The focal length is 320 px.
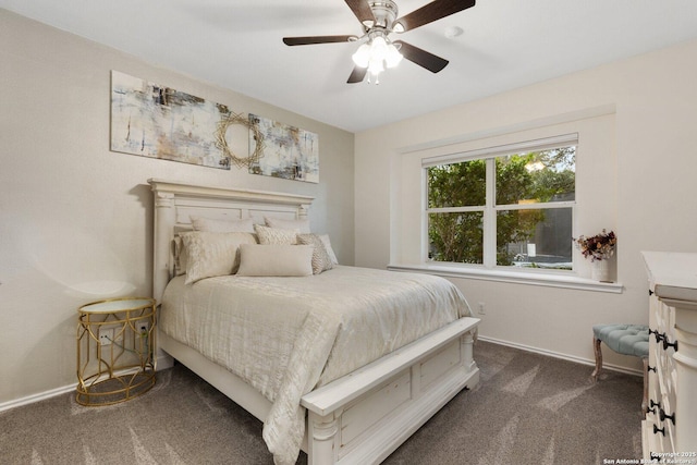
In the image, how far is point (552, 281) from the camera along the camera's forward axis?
9.43 feet

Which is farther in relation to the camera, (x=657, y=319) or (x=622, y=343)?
(x=622, y=343)

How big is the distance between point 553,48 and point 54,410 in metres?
4.19

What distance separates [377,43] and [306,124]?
6.97 feet

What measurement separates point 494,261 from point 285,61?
2927 mm

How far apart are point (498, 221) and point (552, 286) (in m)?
0.93

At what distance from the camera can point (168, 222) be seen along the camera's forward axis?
8.36 ft

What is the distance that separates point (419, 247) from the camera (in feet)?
13.4

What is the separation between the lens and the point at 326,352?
141 centimetres

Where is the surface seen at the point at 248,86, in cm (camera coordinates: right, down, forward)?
(-94, -138, 303)

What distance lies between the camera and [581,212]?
2.94 m

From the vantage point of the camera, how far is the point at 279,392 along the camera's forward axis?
4.55 ft

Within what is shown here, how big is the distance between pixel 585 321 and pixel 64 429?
12.3 ft

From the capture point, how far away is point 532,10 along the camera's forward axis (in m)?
1.98

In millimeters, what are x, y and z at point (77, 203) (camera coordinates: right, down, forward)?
(-1912, -208, 2258)

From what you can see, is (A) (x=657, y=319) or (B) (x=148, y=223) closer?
(A) (x=657, y=319)

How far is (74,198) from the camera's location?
7.36 feet

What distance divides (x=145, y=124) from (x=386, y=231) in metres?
2.75

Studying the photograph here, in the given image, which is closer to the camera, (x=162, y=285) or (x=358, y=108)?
(x=162, y=285)

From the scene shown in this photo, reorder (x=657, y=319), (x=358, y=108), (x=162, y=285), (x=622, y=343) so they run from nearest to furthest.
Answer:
1. (x=657, y=319)
2. (x=622, y=343)
3. (x=162, y=285)
4. (x=358, y=108)

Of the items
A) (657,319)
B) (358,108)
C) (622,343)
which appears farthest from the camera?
(358,108)

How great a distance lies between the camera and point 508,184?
11.5ft

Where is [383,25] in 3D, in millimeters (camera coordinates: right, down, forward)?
(199, -1164, 1799)
